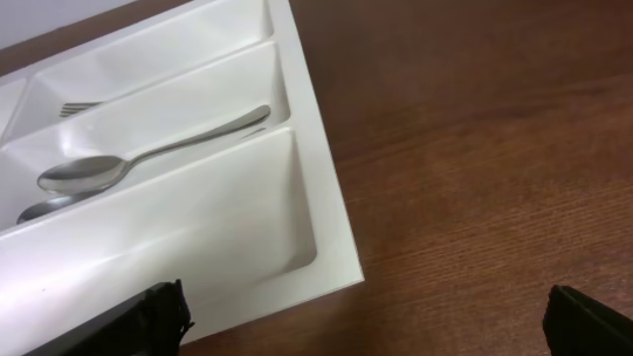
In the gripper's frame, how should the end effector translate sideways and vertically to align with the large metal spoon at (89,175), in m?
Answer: 0.224 m left; 0.066 m down
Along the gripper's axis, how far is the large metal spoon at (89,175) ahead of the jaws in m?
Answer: 0.204 m
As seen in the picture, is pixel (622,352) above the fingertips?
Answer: no
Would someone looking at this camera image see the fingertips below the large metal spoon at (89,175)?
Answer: yes
